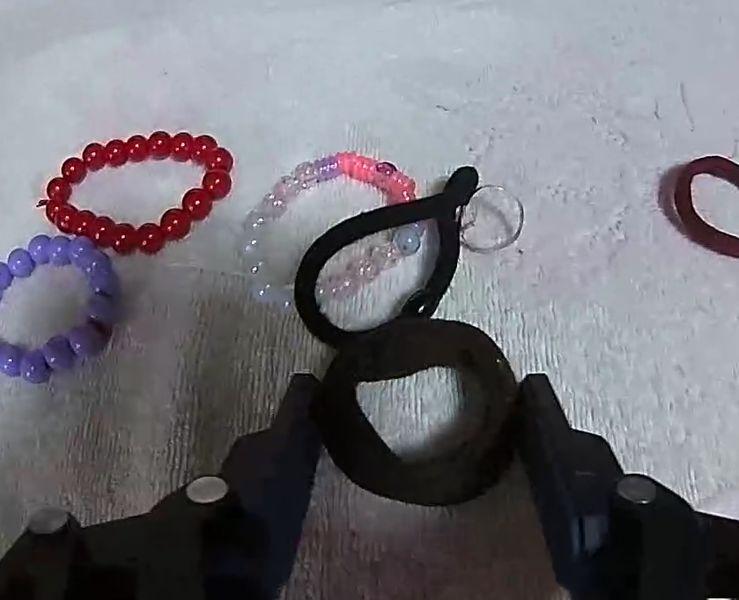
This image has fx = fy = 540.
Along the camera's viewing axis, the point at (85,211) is 0.163 metres out.
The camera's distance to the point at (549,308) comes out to 0.142 metres.
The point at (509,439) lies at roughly 0.116 metres from the camera.
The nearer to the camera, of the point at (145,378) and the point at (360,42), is the point at (145,378).
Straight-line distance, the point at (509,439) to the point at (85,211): 0.148 metres.
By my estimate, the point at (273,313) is 0.143 metres from the camera.
